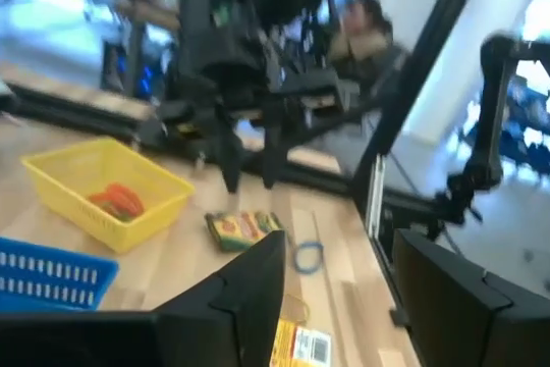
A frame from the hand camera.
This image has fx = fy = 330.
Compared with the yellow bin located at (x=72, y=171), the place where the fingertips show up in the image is lower.
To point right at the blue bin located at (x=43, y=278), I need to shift 0.249 m to the left and 0.119 m down.
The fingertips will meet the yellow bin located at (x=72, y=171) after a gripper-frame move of 0.317 m to the left, 0.068 m down and 0.298 m forward.
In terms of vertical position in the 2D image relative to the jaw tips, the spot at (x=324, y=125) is further up.
